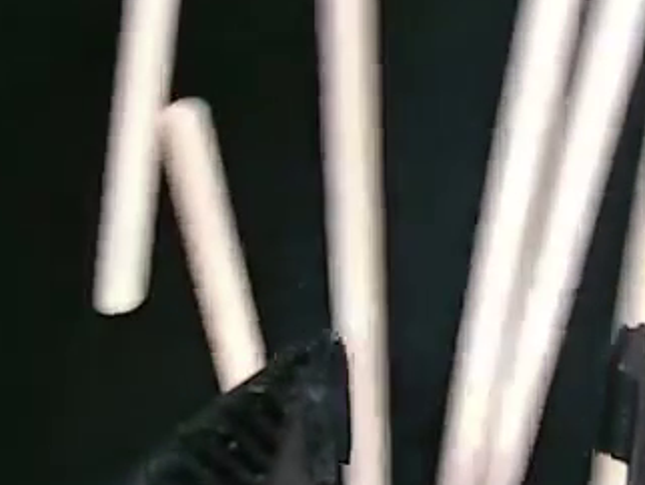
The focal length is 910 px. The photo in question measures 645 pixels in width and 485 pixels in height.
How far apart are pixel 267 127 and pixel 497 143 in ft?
0.112

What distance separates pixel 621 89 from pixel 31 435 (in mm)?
105

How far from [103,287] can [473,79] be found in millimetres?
63

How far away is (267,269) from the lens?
0.459 ft

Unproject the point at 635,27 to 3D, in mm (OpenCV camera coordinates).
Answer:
(45, -31, 128)

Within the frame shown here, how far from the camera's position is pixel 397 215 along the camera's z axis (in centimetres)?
13.7

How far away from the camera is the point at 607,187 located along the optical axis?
13.4 centimetres

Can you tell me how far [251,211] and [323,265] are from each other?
0.044 ft

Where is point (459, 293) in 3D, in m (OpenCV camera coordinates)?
(0.021, 0.008, 0.140)

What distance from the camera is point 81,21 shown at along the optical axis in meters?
0.132

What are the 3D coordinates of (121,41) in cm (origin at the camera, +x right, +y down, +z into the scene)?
(-2.8, -2.8, 13.2)

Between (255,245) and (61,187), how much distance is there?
2.9 cm

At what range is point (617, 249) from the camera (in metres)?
0.137

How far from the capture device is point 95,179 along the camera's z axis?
137 millimetres

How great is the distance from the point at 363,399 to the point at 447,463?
0.059ft

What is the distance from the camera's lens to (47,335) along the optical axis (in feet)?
0.472

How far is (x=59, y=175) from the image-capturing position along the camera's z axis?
5.40 inches

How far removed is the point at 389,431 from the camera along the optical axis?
14.6 centimetres
